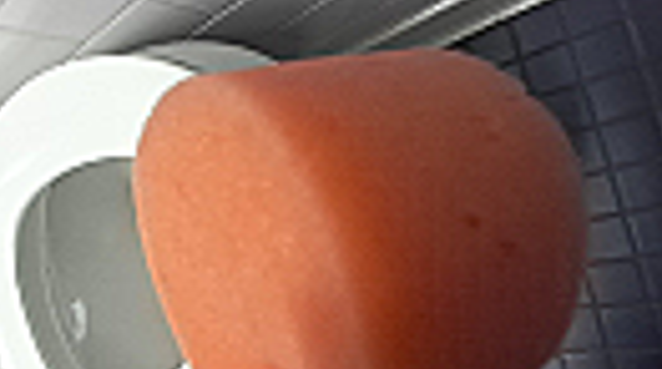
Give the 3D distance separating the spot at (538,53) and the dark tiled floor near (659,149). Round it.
approx 16 cm
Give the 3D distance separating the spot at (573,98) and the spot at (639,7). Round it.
approx 10 cm
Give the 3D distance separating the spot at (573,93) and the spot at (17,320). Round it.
approx 66 cm
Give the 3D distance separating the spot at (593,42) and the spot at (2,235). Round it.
approx 67 cm
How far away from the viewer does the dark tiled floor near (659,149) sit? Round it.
About 50 cm from the camera.
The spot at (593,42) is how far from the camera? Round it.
That's 52 cm.
